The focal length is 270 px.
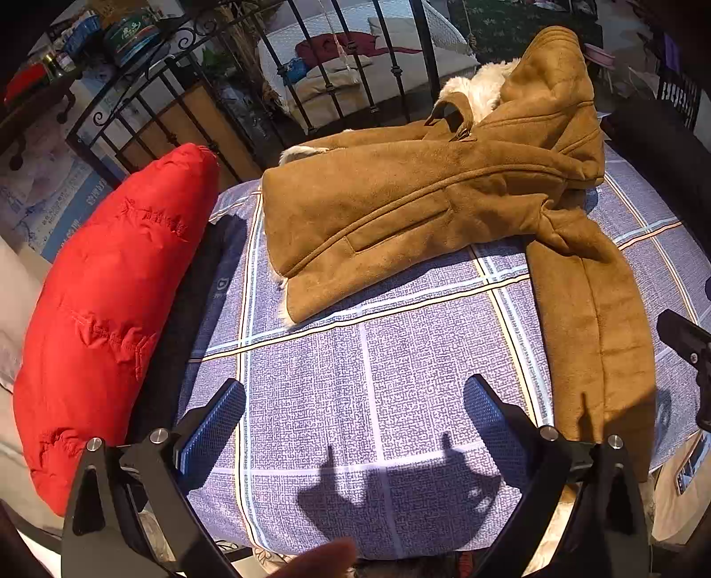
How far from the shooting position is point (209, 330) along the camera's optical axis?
35.0cm

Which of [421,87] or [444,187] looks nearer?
[444,187]

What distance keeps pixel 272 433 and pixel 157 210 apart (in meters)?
0.281

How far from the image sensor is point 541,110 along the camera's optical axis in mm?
189

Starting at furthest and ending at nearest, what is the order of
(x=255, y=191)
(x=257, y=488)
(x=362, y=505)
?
1. (x=255, y=191)
2. (x=257, y=488)
3. (x=362, y=505)

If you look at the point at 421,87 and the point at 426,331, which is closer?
the point at 426,331

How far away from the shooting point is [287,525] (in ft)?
0.633

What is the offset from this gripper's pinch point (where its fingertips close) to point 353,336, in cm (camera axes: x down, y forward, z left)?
(0.4, 15.2, 0.2)

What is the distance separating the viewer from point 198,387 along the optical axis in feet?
1.004

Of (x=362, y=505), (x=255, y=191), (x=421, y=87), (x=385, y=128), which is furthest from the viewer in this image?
(x=421, y=87)

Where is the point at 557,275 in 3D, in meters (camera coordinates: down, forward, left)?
(-0.024, 0.224, -0.208)

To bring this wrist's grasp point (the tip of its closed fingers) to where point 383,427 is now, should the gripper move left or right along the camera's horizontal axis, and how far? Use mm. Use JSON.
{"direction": "right", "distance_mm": 26}

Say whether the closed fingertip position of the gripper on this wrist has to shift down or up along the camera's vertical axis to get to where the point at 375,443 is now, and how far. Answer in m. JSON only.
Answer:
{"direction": "down", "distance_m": 0.094}

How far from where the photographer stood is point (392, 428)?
0.224 metres

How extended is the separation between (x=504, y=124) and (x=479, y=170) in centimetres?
7.3

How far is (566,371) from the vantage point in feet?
0.591

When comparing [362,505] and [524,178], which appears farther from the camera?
[524,178]

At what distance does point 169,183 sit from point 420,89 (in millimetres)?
1300

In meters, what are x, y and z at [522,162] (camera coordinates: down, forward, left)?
(-0.137, 0.210, -0.167)

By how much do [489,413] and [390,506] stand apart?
16.5 cm

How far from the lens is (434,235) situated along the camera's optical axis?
25.8 cm

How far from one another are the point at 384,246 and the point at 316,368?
143mm

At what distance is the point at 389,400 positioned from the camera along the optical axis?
0.238 meters

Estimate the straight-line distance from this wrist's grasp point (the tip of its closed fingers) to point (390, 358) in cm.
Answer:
13.5

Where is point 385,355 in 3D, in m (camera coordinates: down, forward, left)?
(0.055, 0.262, -0.029)

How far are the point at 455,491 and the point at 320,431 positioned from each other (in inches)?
5.43

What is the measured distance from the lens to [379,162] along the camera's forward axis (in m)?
0.243
